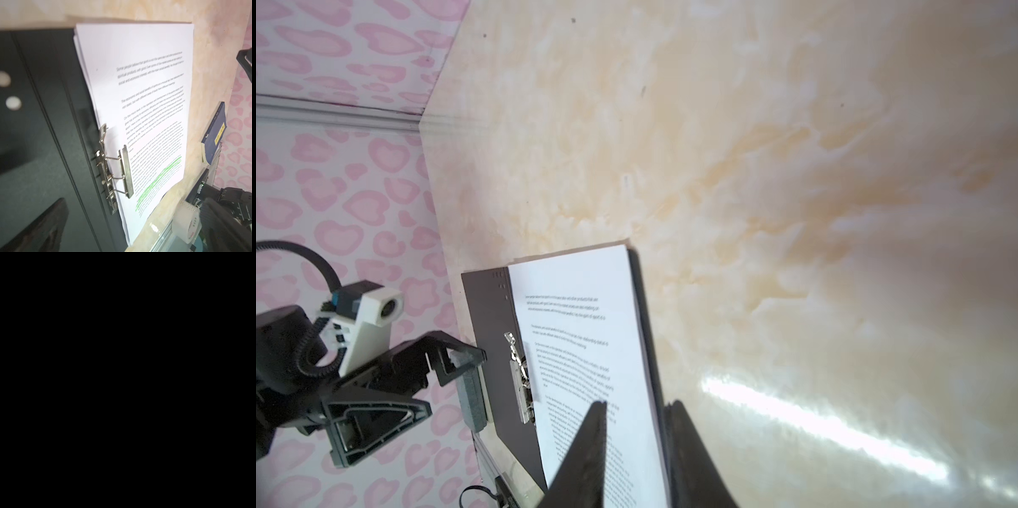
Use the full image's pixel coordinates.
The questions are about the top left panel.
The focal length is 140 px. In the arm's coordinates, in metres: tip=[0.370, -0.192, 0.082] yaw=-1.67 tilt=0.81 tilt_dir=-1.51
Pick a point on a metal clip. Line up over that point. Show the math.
Metal clip: at (125, 172)
Going straight down, the gripper lands at: (80, 162)
Gap right in the picture ≈ 0.048 m
Gap up in the picture ≈ -0.029 m
Picture right, in the arm's axes = (cos(yaw), sin(yaw)) = (cos(-1.67), sin(-1.67)) = (-0.099, -0.995)
Picture up, in the arm's axes = (-sin(yaw), cos(yaw)) = (0.995, -0.099)
Move = gap right * picture right + gap up * picture up = 0.048 * (-0.099, -0.995) + (-0.029) * (0.995, -0.099) = (-0.034, -0.045) m
New position = tip + move = (0.370, -0.192) + (-0.034, -0.045) = (0.336, -0.237) m
Distance to move = sqrt((-0.034)^2 + (-0.045)^2) = 0.056 m
Lined up to begin with (within 0.02 m)? 0.056 >= 0.02, so no
